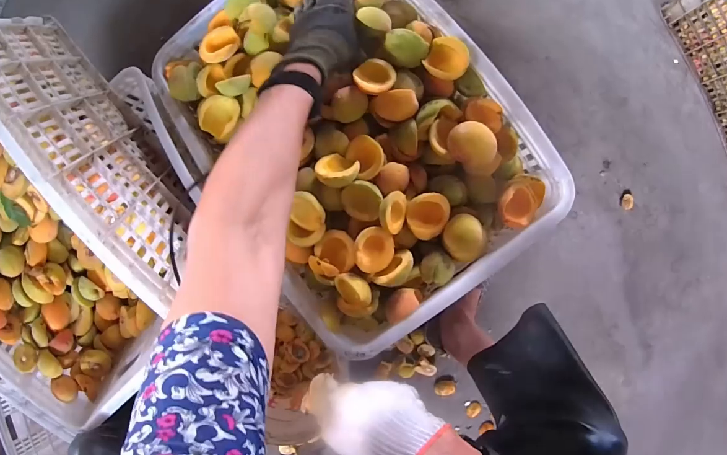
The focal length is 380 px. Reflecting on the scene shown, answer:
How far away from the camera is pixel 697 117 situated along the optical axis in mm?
604

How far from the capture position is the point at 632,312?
68.3cm

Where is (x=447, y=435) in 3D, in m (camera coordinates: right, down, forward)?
(0.067, 0.169, 0.272)

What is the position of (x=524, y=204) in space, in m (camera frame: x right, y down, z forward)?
(0.198, -0.028, 0.439)

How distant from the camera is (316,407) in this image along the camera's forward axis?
0.323 m

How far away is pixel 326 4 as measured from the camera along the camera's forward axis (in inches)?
16.00

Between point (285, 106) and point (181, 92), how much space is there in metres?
0.243

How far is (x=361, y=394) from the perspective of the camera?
0.308 metres

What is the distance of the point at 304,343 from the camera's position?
64.6cm

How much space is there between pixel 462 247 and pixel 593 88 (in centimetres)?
52.4

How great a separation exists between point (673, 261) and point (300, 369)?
0.827 meters

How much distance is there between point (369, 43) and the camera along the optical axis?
1.496 feet

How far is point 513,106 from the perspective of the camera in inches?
16.15

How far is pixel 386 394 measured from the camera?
0.307 meters

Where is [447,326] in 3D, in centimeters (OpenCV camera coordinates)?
(14.7, 17.5, 64.9)

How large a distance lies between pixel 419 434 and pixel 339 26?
419 millimetres
